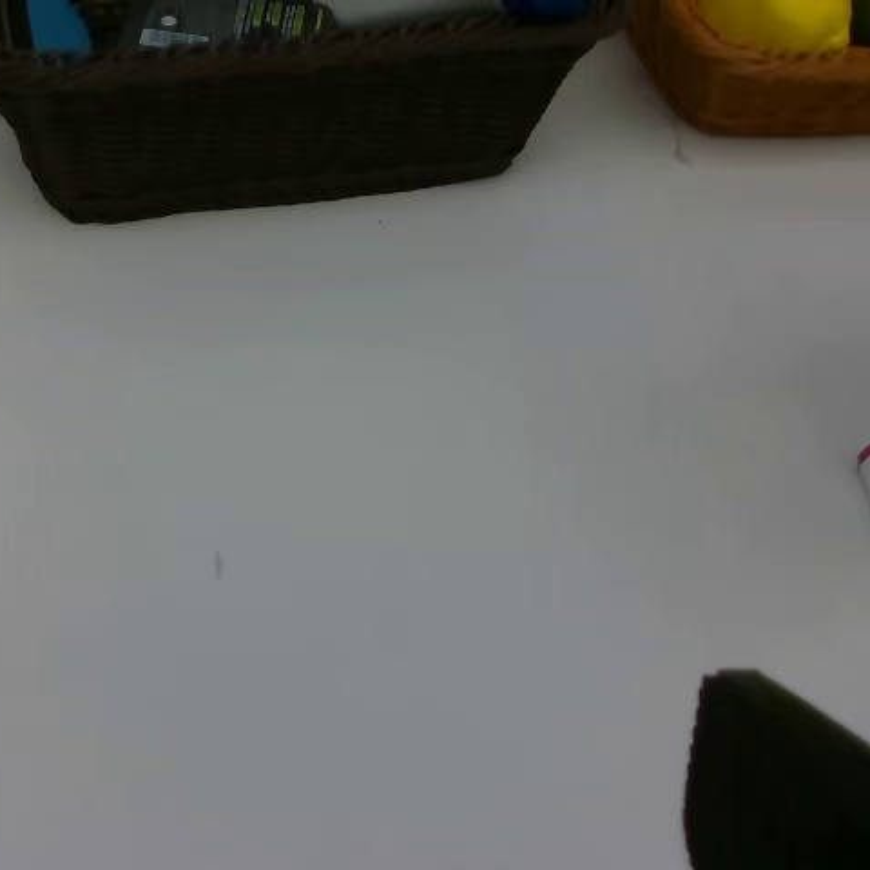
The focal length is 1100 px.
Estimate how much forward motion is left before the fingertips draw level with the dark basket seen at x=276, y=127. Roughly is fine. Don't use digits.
forty-one centimetres

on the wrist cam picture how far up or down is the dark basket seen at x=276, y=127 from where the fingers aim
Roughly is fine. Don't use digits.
one centimetre up

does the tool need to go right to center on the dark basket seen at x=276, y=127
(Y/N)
N

